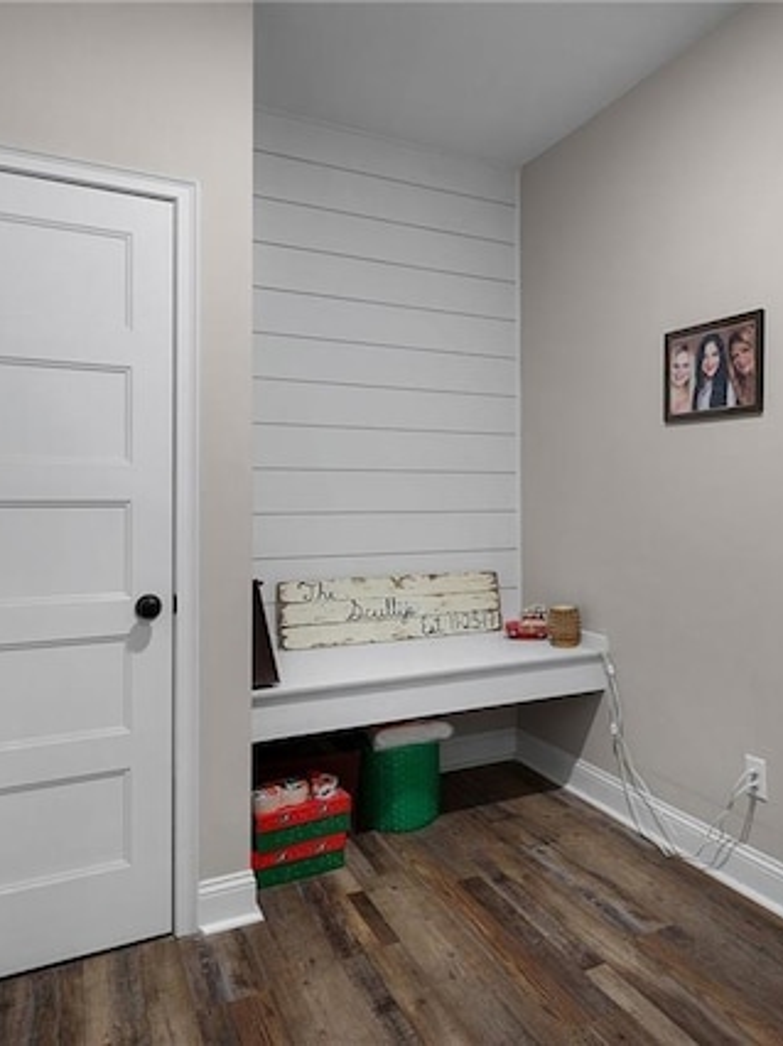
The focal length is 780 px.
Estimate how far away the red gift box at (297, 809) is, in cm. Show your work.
Edges: (254, 825), (351, 799)
Real size ≈ 31.8 cm
Size in the image = √((351 − 254)² + (825 − 799)²) = 100 px
Depth = focal length × real size ÷ size in the image = 780 × 31.8 ÷ 100 = 248.0 cm
